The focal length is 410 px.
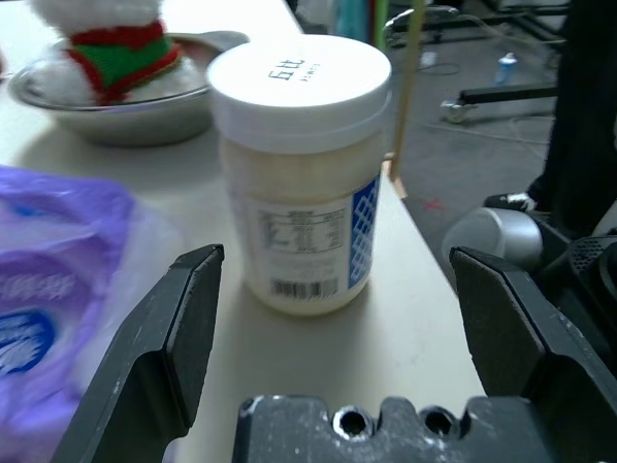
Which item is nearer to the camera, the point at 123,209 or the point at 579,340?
the point at 579,340

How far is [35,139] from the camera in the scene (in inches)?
12.68

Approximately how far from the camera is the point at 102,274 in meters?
0.157

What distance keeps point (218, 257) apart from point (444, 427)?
6.9cm

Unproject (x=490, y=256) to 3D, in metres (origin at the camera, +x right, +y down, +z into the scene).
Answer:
(0.045, 0.006, 0.099)

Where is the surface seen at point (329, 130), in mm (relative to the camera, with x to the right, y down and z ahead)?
(7, -33, 133)

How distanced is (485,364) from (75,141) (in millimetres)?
334

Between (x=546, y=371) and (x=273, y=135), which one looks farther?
(x=273, y=135)

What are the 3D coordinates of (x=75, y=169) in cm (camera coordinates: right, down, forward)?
(-16.7, -4.5, 29.2)

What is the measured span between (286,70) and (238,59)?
23 mm

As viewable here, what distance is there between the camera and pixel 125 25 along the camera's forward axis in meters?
0.256

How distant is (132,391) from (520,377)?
68 millimetres

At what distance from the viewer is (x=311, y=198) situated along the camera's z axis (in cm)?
14.8

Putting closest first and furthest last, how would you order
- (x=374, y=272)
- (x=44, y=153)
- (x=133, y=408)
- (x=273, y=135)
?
(x=133, y=408) → (x=273, y=135) → (x=374, y=272) → (x=44, y=153)

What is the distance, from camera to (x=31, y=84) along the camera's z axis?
0.276 meters

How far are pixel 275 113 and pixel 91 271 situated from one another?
0.093m

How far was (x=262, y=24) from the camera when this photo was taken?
0.490 meters

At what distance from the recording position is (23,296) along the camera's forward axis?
14.7 centimetres

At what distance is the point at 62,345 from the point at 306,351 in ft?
0.317

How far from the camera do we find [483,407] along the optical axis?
0.061 meters

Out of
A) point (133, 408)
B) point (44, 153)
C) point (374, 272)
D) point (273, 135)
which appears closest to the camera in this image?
point (133, 408)

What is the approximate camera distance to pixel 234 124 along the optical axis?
139 millimetres

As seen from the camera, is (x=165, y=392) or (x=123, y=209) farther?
(x=123, y=209)
